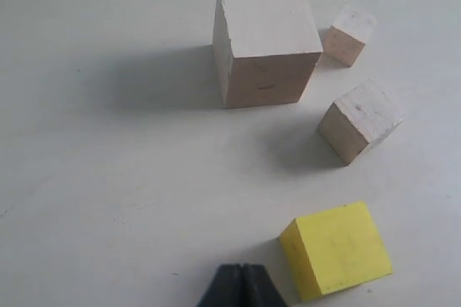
Can the hand, opened 43 mm, get around the smaller wood cube near (360,119)?
Answer: no
Give me the width of the yellow cube near (337,249), please. Measure in millimeters.
Answer: 79 mm
Is the smaller wood cube near (360,119) nearer to the camera than the yellow cube near (337,249), or the other way round?
Answer: the yellow cube
Of the tiniest cube near (349,34) and the largest pale wood cube near (264,52), which one is farther from the camera?
Answer: the tiniest cube
